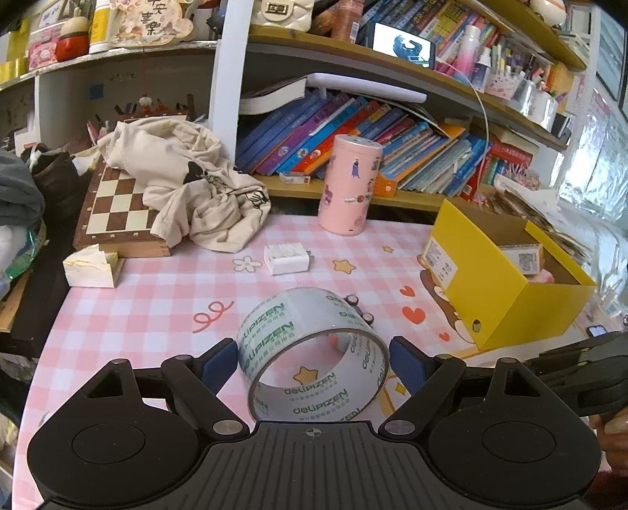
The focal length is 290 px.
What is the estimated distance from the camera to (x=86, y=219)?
0.32 m

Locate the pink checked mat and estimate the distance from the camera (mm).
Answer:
(157, 306), 308 mm

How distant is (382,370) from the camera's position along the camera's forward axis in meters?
0.15

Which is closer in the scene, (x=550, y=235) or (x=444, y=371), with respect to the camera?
(x=444, y=371)

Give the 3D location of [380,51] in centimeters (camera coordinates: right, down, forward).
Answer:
(12.2, -41.3, 42.9)

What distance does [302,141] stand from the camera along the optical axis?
546 millimetres

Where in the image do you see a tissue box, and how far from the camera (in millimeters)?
(92, 268), 290 millimeters

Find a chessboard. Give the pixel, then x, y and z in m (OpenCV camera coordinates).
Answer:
(114,207), at (-0.285, -0.090, 0.338)

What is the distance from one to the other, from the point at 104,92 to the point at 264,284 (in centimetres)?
69.4

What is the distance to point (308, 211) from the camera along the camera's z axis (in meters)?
0.58

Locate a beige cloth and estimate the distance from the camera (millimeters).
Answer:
[188,188], 357 millimeters

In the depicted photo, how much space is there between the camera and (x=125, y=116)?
17.09 inches

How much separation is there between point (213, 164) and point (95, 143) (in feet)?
1.20

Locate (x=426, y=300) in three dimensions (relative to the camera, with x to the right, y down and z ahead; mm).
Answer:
(161, 43, 404)

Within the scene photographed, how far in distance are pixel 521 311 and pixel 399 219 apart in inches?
15.79

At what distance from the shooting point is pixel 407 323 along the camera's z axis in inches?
14.22

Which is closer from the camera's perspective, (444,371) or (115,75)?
(444,371)

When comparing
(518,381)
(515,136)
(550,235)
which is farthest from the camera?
(515,136)

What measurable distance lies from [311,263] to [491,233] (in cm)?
35.4

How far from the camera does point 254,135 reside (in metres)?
0.52

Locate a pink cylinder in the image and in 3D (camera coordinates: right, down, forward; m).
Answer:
(349, 184), at (0.055, -0.140, 0.457)

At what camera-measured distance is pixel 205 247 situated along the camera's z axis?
1.346ft
